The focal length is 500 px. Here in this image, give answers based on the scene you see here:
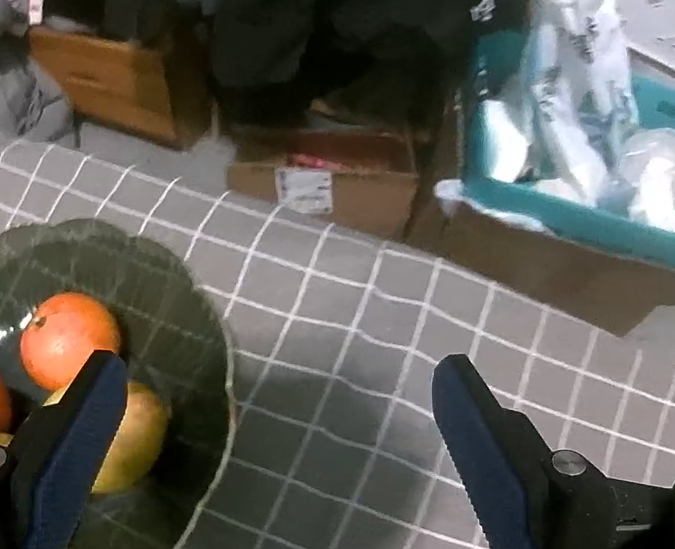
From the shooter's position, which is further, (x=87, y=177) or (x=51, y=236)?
(x=87, y=177)

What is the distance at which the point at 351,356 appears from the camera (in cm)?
28.6

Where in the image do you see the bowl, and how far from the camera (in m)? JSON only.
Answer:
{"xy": [156, 309], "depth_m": 0.307}

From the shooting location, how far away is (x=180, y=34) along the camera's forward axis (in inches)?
26.43

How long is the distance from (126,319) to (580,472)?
0.957 ft

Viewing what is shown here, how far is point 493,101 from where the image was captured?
524 mm

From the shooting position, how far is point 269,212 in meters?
0.34

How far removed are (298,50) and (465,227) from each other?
25.9 cm

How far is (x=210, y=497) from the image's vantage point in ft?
0.78

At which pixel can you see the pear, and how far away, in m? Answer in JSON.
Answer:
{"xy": [138, 437], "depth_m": 0.218}

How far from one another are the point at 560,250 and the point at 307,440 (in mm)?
335

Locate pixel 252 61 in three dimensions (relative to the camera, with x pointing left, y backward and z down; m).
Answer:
(0.086, -0.480, -0.223)

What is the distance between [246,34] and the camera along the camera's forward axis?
0.45 meters

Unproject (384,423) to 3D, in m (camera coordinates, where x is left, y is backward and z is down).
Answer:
(-0.027, -0.268, 0.083)

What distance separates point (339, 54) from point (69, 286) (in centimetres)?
42.7

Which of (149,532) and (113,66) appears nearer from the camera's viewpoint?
(149,532)

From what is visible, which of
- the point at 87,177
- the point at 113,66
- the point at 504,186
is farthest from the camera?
the point at 113,66

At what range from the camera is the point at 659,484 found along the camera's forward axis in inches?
10.81

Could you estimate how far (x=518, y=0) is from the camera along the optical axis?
50.2 cm
